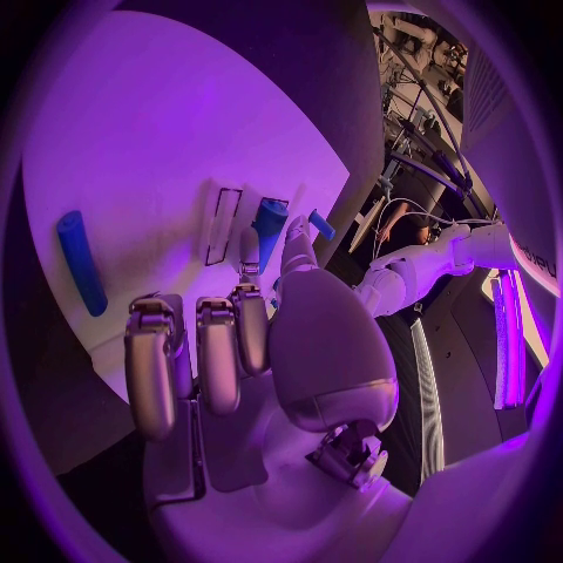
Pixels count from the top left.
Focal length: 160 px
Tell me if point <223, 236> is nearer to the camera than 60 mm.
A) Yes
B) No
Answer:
B)
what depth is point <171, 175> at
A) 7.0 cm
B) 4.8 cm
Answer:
A)
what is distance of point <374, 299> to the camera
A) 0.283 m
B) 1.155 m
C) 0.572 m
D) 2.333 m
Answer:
A)
